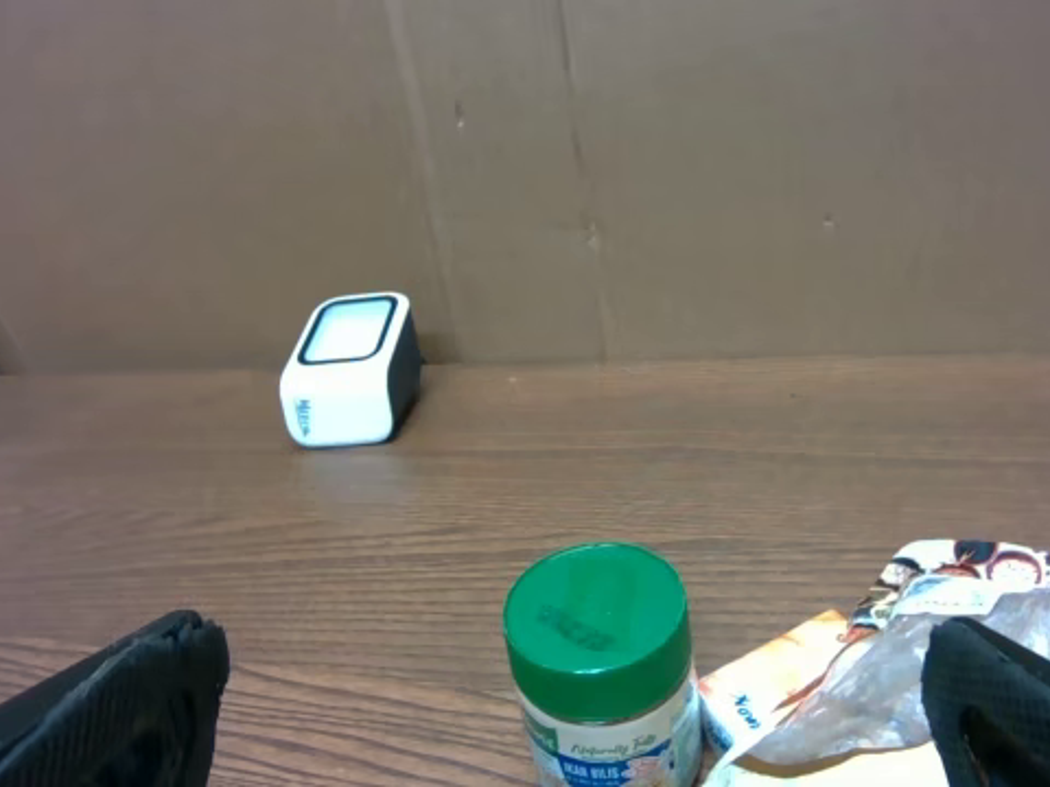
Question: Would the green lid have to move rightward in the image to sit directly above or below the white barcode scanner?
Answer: no

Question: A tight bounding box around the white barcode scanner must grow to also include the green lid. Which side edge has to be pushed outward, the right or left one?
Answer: right

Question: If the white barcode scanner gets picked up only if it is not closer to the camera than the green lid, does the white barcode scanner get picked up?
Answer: yes

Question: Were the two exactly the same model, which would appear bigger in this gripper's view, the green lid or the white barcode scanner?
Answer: the green lid

